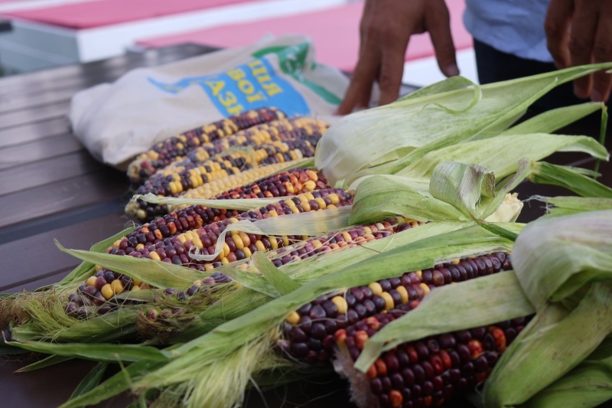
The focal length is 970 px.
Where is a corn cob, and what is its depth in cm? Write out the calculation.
Pixel: (196, 239)
Edge pixels: (70, 294), (350, 193)
Span in the image = √((350 − 70)² + (294 − 193)²) = 298 px
Real span ≈ 17.1 cm
Distance from the camera = focal length × real span / span in the image = 970 × 17.1 / 298 = 55.7 cm
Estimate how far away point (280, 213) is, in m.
0.58
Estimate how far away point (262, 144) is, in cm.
70.9
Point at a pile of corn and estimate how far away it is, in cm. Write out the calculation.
Pixel: (222, 157)
Edge pixels: (127, 204), (326, 123)
Span in the image = √((326 − 127)² + (204 − 123)²) = 215 px
Real span ≈ 15.7 cm
Distance from the camera = focal length × real span / span in the image = 970 × 15.7 / 215 = 70.8 cm
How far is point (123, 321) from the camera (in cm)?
53.2
